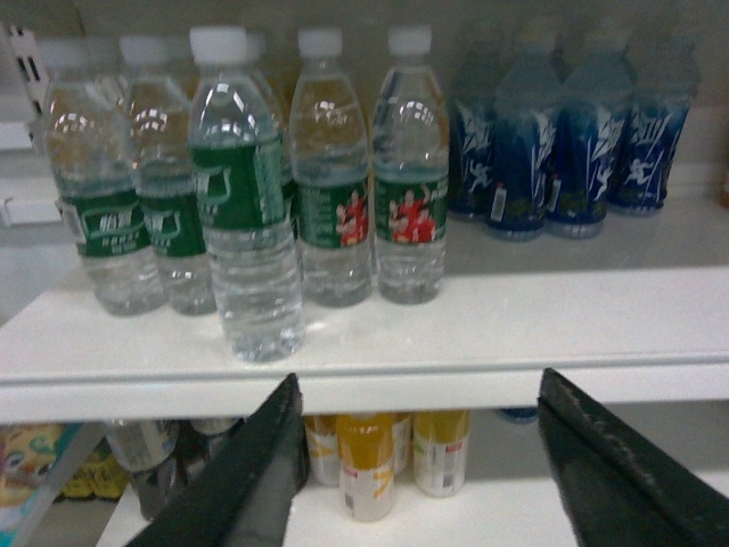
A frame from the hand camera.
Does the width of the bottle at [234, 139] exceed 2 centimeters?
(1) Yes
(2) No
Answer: (1) Yes
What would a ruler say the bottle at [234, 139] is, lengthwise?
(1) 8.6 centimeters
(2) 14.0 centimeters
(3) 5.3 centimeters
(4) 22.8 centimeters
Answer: (4) 22.8 centimeters
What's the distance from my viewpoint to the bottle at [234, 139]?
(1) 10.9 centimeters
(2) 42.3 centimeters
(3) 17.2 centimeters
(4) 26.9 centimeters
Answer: (4) 26.9 centimeters
